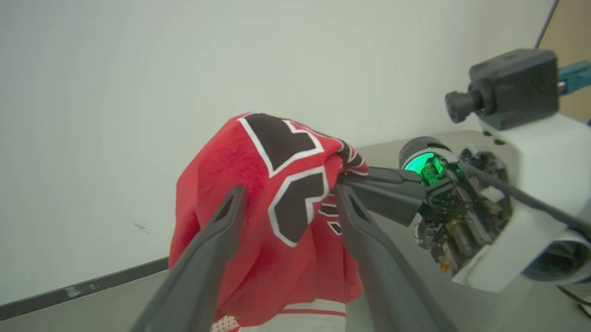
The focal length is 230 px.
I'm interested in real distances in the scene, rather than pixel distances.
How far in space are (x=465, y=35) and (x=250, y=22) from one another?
3.025ft

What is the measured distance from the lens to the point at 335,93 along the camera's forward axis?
0.699 metres

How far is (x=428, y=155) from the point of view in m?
0.170

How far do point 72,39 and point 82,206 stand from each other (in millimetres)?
343

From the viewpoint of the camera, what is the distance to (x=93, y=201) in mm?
492

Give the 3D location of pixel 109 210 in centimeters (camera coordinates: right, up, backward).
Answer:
(-43.4, -12.0, -52.0)

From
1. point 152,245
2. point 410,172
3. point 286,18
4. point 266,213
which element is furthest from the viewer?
point 152,245

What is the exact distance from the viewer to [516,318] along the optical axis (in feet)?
1.316

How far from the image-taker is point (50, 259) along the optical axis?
1.613 ft

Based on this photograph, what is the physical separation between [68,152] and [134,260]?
33.7 centimetres

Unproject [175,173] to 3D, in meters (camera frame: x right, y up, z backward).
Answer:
(-0.295, -0.032, -0.560)

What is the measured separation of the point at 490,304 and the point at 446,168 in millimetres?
424

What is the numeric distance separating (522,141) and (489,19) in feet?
4.144

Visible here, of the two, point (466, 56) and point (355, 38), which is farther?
point (466, 56)

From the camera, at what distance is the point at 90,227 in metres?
0.510

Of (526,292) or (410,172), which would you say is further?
(526,292)

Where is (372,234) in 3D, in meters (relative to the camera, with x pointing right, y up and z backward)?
(0.026, -0.025, -0.075)

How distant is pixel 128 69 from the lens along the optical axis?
42.7 centimetres

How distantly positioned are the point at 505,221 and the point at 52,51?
612mm

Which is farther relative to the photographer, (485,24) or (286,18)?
(485,24)

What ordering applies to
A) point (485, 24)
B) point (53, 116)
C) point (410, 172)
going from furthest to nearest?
point (485, 24) > point (53, 116) > point (410, 172)

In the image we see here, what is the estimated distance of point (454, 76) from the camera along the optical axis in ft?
3.262

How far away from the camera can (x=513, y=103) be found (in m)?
0.105
